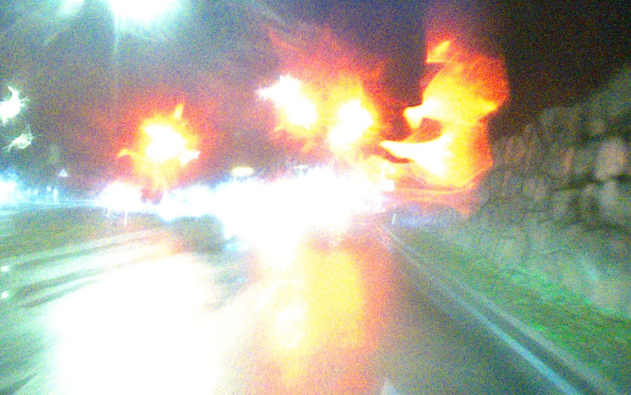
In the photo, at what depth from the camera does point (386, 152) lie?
4631 cm

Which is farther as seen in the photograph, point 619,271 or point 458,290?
point 458,290

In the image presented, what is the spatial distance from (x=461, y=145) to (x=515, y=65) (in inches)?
713

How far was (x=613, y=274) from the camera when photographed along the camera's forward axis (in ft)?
29.6

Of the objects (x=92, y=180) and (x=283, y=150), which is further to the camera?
(x=92, y=180)

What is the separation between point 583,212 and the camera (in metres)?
10.2

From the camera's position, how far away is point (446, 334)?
832cm

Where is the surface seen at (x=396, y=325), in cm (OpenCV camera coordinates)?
(98, 147, 887)

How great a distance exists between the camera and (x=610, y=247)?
890cm

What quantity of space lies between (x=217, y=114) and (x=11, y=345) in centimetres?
4898

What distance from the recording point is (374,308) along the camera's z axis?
32.9ft

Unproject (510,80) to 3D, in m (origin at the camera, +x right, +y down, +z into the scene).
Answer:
(7.60, -4.32, 28.35)

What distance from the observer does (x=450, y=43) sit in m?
32.1

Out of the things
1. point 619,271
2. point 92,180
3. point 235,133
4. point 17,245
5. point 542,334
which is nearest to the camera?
point 542,334

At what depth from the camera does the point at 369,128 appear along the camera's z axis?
46308mm

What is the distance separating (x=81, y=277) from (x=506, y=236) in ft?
26.7

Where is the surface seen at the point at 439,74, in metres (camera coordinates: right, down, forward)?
(6.07, -5.75, 35.95)

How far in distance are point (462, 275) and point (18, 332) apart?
8.21 meters

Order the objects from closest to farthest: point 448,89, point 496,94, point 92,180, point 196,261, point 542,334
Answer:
1. point 542,334
2. point 196,261
3. point 496,94
4. point 448,89
5. point 92,180

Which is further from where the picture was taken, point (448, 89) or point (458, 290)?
point (448, 89)

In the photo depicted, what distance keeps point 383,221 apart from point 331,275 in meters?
32.1

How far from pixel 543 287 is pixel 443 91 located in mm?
25143

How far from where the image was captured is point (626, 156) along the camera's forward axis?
8913 mm
